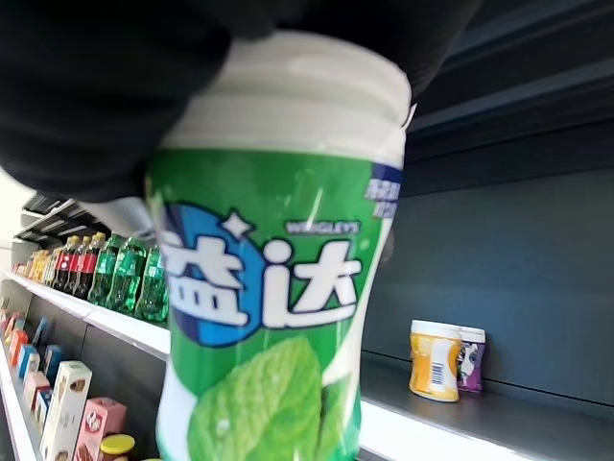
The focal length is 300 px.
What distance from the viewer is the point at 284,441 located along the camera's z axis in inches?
2.37

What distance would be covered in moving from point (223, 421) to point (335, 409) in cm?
2.4

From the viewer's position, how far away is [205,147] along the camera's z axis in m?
0.054

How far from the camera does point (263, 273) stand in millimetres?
58

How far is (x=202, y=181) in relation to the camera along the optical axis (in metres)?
0.055

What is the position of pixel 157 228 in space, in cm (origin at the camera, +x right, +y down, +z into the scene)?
(-2.8, -0.3, 6.3)

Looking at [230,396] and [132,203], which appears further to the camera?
[132,203]

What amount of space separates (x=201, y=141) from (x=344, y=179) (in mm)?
27

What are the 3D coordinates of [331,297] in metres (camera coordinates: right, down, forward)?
(0.008, 0.011, 0.062)

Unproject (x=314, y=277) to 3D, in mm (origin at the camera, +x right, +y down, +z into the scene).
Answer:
(4, 6, 60)

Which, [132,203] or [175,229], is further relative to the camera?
[132,203]

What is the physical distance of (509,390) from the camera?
38.2 cm

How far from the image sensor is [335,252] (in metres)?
0.060

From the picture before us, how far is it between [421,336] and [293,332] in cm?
37.9

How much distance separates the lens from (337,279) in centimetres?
6.2

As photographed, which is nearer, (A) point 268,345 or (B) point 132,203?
(A) point 268,345

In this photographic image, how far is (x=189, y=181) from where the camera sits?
0.184 ft

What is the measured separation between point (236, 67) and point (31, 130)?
0.122 feet

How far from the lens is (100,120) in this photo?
2.01 inches
